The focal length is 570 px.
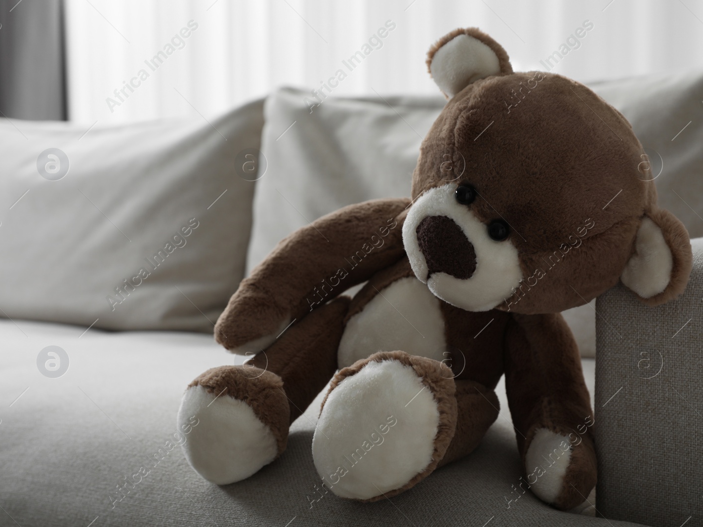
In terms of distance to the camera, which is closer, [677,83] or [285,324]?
[285,324]

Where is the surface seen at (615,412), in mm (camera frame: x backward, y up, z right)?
(-539, -140, 247)

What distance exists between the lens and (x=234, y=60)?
2087 millimetres

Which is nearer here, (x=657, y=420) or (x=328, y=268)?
(x=657, y=420)

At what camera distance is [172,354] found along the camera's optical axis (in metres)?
1.02

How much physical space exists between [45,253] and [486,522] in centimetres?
120

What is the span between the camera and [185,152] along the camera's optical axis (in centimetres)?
130

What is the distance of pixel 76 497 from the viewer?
608 millimetres

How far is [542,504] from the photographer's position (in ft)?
1.78

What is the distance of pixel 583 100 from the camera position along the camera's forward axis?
526mm

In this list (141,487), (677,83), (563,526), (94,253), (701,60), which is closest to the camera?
(563,526)

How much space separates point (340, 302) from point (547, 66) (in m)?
0.57

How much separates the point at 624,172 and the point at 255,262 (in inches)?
31.2

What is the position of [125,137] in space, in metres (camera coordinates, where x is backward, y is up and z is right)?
(-1.42, 0.31, -0.56)

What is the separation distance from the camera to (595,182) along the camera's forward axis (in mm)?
495

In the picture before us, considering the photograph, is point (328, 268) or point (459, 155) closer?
point (459, 155)

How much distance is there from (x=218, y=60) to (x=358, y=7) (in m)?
0.56

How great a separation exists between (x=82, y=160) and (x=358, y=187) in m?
0.74

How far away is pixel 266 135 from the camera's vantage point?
1258 millimetres

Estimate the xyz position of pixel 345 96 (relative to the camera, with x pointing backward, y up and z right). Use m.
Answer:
(-1.25, 0.36, -0.01)

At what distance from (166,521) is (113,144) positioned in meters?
1.08

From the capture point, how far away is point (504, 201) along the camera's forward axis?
1.66 feet

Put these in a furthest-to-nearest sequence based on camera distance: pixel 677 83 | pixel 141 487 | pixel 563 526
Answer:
pixel 677 83 → pixel 141 487 → pixel 563 526
